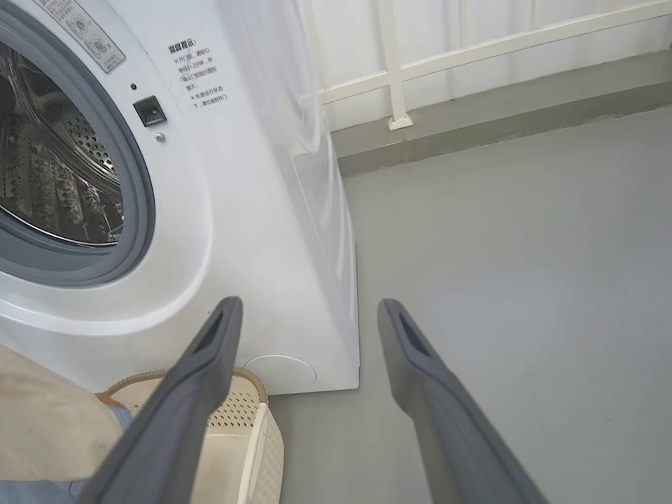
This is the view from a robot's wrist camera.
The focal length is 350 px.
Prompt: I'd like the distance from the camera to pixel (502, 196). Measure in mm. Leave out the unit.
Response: 833

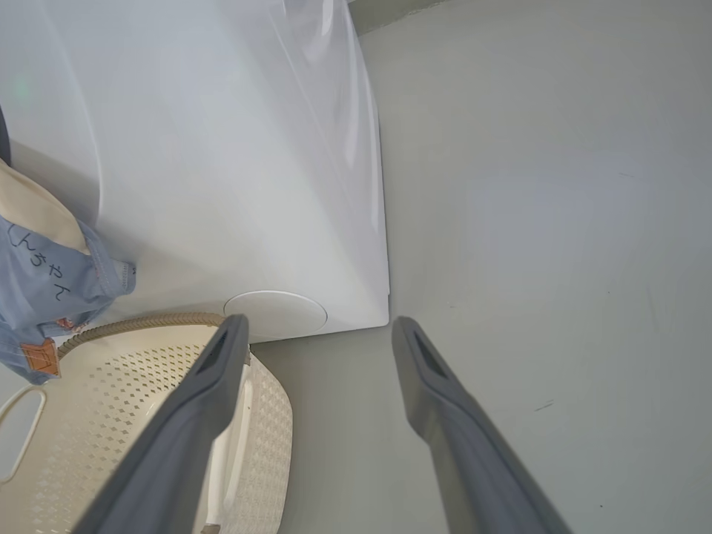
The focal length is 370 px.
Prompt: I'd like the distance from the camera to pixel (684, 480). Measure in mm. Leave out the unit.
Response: 285

